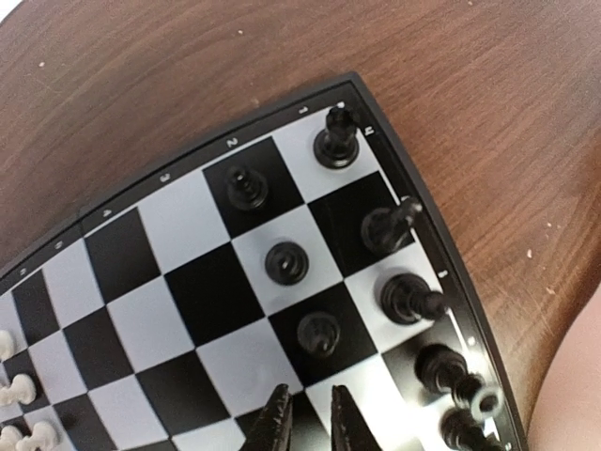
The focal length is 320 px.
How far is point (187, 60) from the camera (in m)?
0.144
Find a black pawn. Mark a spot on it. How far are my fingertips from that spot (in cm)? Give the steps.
Where the fingertips would meet: at (312, 398), depth ≈ 9.3 cm
Black pawn: at (319, 334), depth ≈ 10.9 cm
Forward = object depth − fingertip depth = 10.9 − 9.3 = 1.6 cm
Right of the fingertips ≈ 0.3 cm
Down from the fingertips ≈ -1.8 cm
Total distance = √(forward² + right² + down²) = √(1.6² + 0.3² + (-1.8)²) = 2.4 cm
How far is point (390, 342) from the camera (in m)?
0.112
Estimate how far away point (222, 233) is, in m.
0.117
